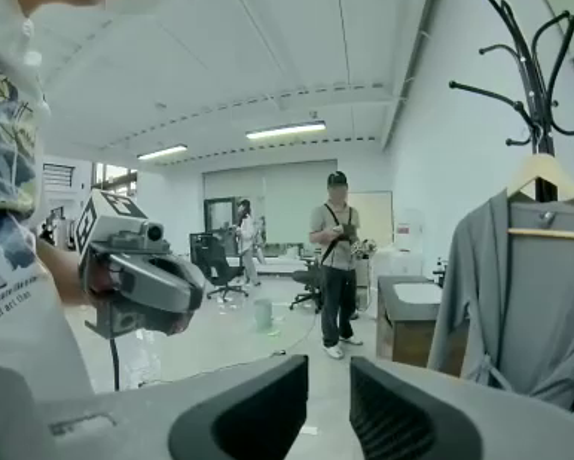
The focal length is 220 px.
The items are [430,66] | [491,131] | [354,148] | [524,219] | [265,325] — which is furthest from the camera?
[354,148]

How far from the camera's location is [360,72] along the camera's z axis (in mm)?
2238

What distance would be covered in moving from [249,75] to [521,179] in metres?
2.870

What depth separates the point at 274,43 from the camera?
6.157ft

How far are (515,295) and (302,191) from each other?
13.981 ft

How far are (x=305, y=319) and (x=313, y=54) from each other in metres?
2.971

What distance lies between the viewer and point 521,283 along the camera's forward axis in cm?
30.2

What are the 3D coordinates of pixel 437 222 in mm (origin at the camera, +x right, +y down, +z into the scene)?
(1194, -72, 1538)

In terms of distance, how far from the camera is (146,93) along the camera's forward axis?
2.550m

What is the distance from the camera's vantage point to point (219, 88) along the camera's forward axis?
105.60 inches

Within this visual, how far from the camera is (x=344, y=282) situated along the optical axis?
168.0 cm

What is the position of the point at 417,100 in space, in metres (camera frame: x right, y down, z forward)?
(1.326, -1.418, 1.966)

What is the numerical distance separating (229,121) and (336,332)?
319.4cm

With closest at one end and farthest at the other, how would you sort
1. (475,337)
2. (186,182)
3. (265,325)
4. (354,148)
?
(475,337), (265,325), (354,148), (186,182)

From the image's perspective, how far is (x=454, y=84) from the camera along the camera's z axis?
1.373 feet

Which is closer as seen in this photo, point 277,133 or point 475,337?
point 475,337

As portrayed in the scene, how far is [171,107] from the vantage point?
119.89 inches

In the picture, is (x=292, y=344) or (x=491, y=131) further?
(x=292, y=344)

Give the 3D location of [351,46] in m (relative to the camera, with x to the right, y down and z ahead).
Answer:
(0.563, -1.839, 1.842)

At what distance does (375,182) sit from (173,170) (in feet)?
14.968

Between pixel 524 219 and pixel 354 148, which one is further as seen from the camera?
pixel 354 148

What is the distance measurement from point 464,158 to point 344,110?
8.368ft

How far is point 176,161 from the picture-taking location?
200.16 inches
